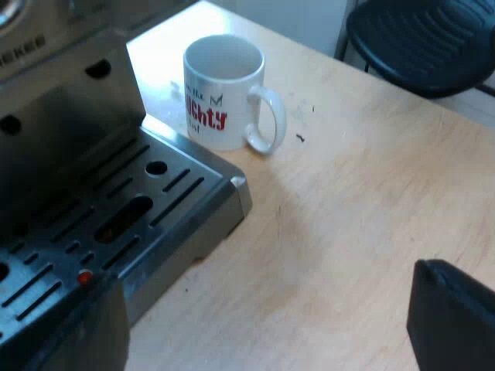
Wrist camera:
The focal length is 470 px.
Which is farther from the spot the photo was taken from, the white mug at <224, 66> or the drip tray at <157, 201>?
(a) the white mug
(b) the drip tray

a

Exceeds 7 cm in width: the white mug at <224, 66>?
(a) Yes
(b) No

a

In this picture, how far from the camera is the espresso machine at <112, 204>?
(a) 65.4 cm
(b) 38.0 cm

b

